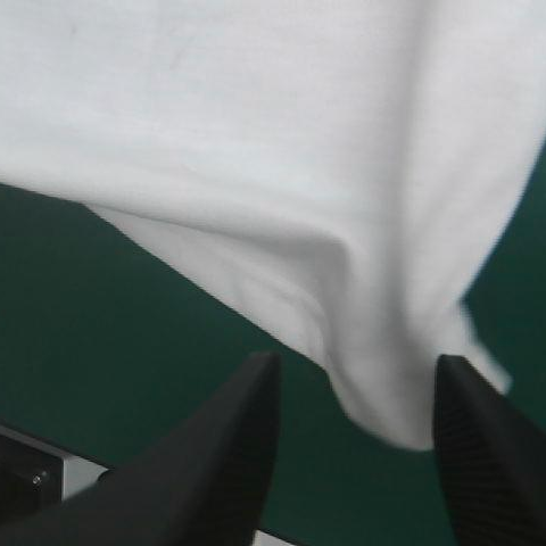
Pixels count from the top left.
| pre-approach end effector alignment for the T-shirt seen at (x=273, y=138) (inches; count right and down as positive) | -1, -2 |
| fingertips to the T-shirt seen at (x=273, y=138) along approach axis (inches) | 2 |
